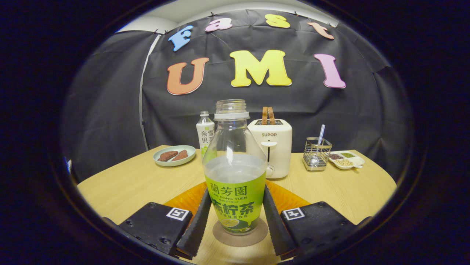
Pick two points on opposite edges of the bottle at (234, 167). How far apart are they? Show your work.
Actual size ≈ 5.9 cm
Opposite edges: (203, 167), (266, 167)
Apparent size = 266 - 203 = 63 px
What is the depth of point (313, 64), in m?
0.415
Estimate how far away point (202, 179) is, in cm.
30.6
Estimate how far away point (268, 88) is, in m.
0.514
